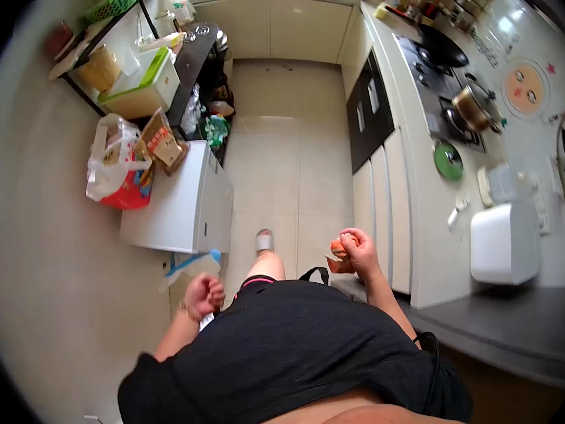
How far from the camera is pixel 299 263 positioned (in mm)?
1354

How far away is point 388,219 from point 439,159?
1.073 feet

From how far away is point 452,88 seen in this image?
701 millimetres

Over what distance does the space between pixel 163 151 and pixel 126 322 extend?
1.228 meters

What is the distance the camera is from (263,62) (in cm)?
173.0

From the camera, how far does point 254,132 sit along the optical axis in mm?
1543

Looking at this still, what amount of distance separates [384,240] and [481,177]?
20.40 inches

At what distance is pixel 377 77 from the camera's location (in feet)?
2.879

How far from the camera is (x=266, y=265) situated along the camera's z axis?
0.749 m

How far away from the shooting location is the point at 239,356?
0.169m

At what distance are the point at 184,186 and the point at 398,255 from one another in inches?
34.52

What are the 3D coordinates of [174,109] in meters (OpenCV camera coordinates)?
(-0.446, -0.415, 0.738)

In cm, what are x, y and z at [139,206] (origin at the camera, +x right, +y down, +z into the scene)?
(-57.1, -2.0, 72.7)

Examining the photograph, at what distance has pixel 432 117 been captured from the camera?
0.660 m

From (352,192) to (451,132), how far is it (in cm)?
76.2

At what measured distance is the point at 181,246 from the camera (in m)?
0.802

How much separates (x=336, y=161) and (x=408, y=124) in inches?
31.03

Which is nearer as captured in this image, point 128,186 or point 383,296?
point 383,296

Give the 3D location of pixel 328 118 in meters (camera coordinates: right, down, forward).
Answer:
(0.350, -0.725, 1.542)
